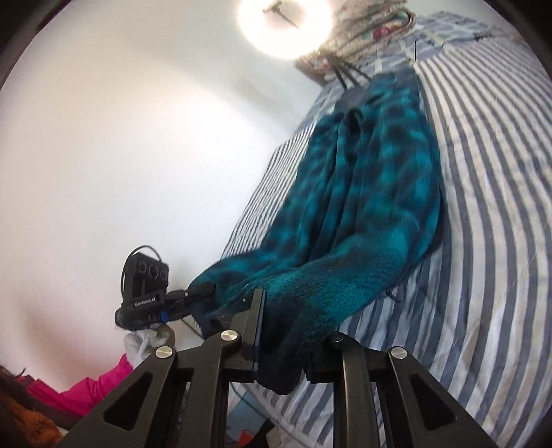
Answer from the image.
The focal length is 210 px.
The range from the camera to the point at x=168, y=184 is 619 mm.
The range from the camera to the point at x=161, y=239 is 607 mm.
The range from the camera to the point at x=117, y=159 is 521 mm.
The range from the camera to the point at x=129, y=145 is 543 mm.
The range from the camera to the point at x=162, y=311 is 370 mm.
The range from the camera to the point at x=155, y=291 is 374 mm.
